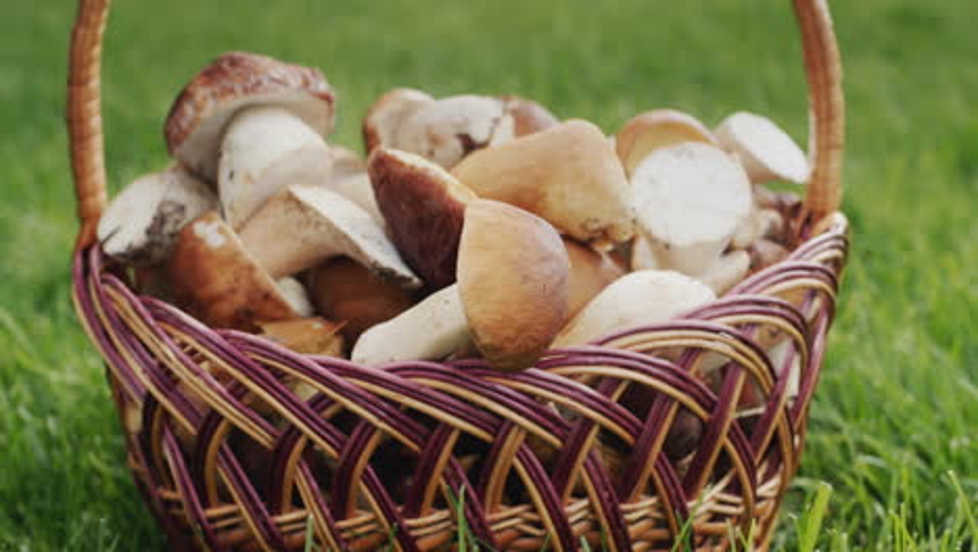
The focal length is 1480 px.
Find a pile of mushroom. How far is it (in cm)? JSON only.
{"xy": [444, 216], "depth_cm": 70.8}
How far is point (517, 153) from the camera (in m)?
0.761
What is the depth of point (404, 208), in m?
0.722
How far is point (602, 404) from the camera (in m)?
0.679
